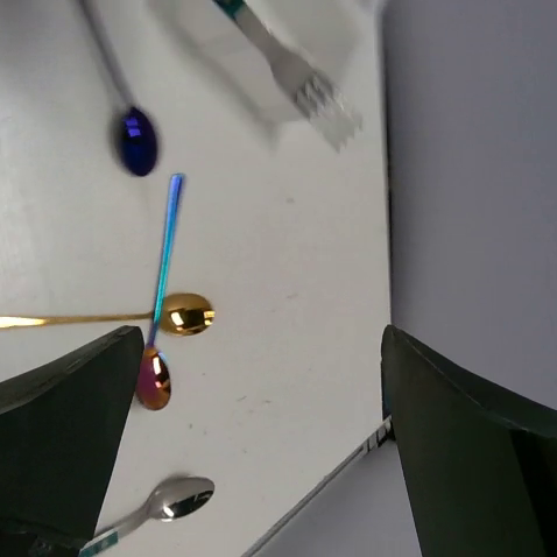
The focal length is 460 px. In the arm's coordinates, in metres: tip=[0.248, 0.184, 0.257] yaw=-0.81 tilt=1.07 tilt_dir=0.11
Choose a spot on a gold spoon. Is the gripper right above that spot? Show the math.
Gold spoon: pixel (188, 315)
Going straight down, the gripper lands at: (4, 281)
Gap right in the image ≈ 0.141 m
Gap up in the image ≈ -0.039 m
Image right, in the arm's axes = (cos(yaw), sin(yaw)) = (cos(-0.81), sin(-0.81)) = (0.689, -0.724)
Image up, in the arm's axes = (-sin(yaw), cos(yaw)) = (0.724, 0.689)
Move = gap right × image right + gap up × image up = 0.141 × (0.689, -0.724) + (-0.039) × (0.724, 0.689) = (0.069, -0.129) m
Target = tip + move = (0.248, 0.184) + (0.069, -0.129) = (0.317, 0.055) m
Distance to move = √(0.069² + (-0.129)²) = 0.146 m
Lined up (within 0.02 m)? 0.146 ≥ 0.02, so no
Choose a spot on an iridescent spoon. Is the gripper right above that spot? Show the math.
Iridescent spoon: pixel (154, 381)
Going straight down, the gripper lands at: (4, 281)
Gap right in the image ≈ 0.103 m
Gap up in the image ≈ -0.091 m
Image right, in the arm's axes = (cos(yaw), sin(yaw)) = (cos(-0.81), sin(-0.81)) = (0.689, -0.724)
Image up, in the arm's axes = (-sin(yaw), cos(yaw)) = (0.724, 0.689)
Move = gap right × image right + gap up × image up = 0.103 × (0.689, -0.724) + (-0.091) × (0.724, 0.689) = (0.005, -0.137) m
Target = tip + move = (0.248, 0.184) + (0.005, -0.137) = (0.253, 0.047) m
Distance to move = √(0.005² + (-0.137)²) = 0.137 m
Lined up (within 0.02 m)? 0.137 ≥ 0.02, so no
